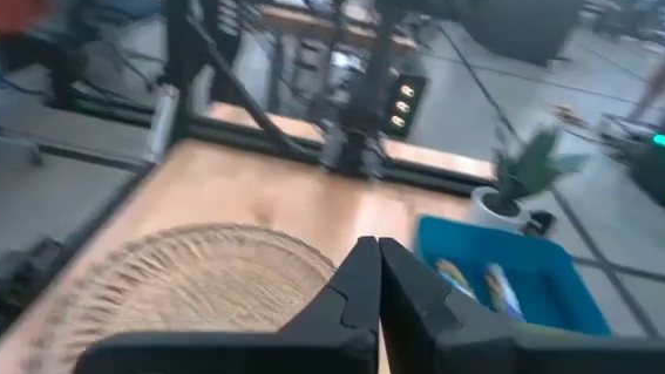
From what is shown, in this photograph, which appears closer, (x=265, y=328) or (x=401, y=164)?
(x=265, y=328)

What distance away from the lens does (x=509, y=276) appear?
0.64 meters

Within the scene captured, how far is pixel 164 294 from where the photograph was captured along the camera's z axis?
48.6 cm

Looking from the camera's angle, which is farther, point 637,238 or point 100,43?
point 100,43

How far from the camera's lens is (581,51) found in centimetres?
469.4

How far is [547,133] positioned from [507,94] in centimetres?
420.4

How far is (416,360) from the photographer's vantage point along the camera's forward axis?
64 mm

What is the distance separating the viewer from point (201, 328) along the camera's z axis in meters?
0.46

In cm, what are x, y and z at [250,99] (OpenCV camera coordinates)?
(-16.5, -17.7, 76.0)

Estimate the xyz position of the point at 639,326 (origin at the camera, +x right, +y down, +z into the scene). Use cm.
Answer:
(154.9, 70.3, 182.3)

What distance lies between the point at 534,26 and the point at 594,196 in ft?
8.77

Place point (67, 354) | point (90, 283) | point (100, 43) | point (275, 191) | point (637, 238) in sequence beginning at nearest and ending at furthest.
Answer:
1. point (67, 354)
2. point (90, 283)
3. point (275, 191)
4. point (637, 238)
5. point (100, 43)

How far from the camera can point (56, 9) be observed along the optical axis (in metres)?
2.56

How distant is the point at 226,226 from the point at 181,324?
0.18 m

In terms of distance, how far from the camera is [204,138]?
2.672 feet

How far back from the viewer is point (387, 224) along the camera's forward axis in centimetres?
69.7

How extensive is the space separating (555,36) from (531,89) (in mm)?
683

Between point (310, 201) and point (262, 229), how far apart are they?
0.13m

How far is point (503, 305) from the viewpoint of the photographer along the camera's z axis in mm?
560

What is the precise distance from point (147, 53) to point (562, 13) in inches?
180.27

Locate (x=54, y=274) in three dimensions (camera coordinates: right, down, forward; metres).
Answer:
(-0.359, 0.114, 0.484)

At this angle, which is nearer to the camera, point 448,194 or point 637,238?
point 448,194

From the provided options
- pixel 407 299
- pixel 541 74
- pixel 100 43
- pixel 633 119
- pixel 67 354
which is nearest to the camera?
pixel 407 299
